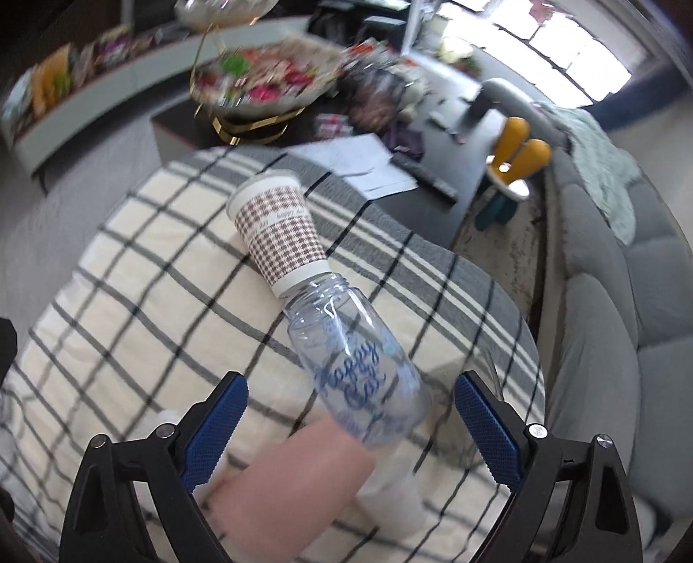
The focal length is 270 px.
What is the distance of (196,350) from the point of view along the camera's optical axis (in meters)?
0.20

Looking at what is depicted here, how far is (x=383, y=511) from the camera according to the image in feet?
0.47

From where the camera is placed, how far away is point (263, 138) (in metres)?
0.43

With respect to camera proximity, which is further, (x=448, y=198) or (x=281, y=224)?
(x=448, y=198)

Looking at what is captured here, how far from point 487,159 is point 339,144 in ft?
1.59

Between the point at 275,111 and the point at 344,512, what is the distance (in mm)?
533

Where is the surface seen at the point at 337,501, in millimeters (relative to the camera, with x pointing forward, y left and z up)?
(129, 6, -137)

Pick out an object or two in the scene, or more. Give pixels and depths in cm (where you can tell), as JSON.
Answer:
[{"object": "houndstooth paper cup", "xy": [282, 236], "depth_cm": 19.8}, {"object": "grey sofa", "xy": [611, 304]}, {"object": "round table", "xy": [500, 304], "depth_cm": 30.1}, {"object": "pink cup", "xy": [294, 485], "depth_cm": 12.5}]

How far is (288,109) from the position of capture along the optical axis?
387 millimetres

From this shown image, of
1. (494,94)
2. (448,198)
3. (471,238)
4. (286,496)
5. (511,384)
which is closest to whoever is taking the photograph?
(286,496)

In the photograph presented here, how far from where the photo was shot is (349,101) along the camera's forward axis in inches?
21.04

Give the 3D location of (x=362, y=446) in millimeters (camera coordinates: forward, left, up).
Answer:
(152, -10, -106)

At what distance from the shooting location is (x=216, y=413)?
76 mm

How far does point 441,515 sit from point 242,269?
0.31m

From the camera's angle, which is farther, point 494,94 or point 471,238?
point 494,94

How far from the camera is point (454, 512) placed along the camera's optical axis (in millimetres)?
183

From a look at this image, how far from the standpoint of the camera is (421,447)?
20.8cm

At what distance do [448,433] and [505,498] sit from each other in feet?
0.45
